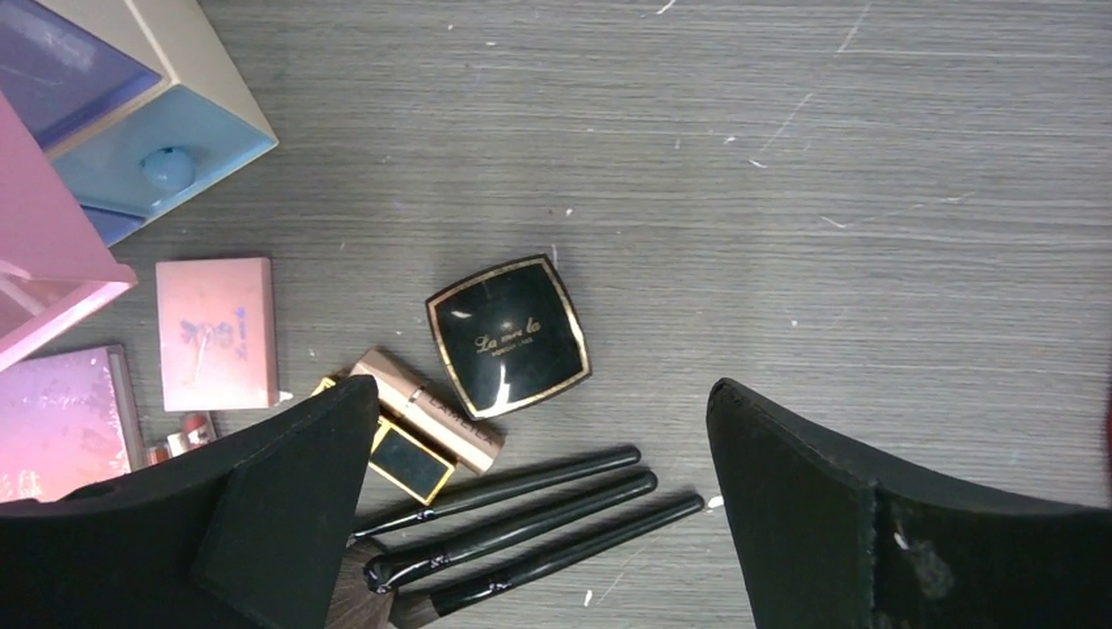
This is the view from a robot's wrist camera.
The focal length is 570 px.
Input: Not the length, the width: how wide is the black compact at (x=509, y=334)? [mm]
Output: 64 millimetres
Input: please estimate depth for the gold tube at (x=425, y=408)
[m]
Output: 0.265 metres
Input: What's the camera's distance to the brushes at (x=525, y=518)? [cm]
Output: 27.5 centimetres
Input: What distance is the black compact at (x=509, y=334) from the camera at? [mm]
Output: 261 millimetres
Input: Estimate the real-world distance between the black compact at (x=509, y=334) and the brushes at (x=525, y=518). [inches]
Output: 3.6 inches
